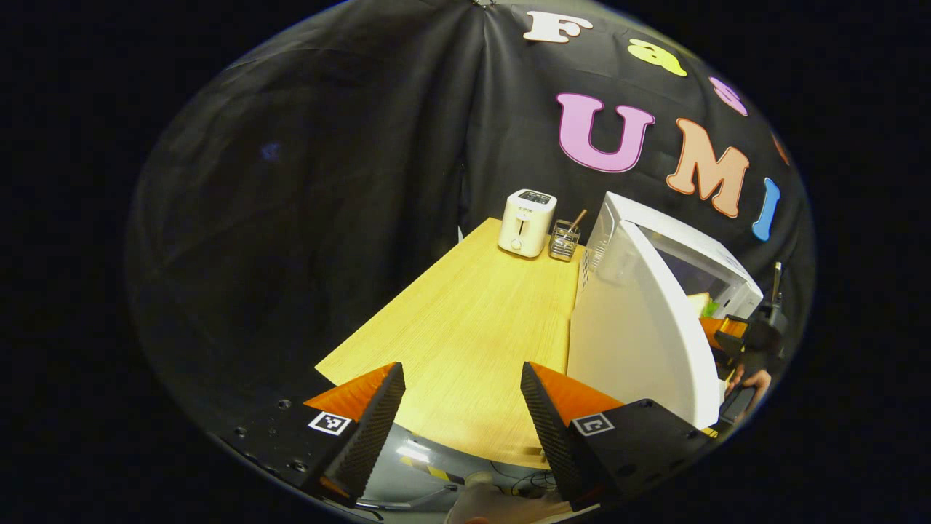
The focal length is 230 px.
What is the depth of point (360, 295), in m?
0.589
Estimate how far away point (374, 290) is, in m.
0.631
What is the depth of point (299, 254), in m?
0.381
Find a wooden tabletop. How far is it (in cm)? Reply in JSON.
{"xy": [473, 319], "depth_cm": 40.9}
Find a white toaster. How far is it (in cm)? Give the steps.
Location: (528, 221)
Opposite edges: (502, 216), (548, 229)
Apparent span = sqrt((548 - 502)^2 + (229 - 216)^2) = 48 px
Real span ≈ 12.6 cm
Depth = focal length * real span / apparent span = 230 * 12.6 / 48 = 60.4 cm
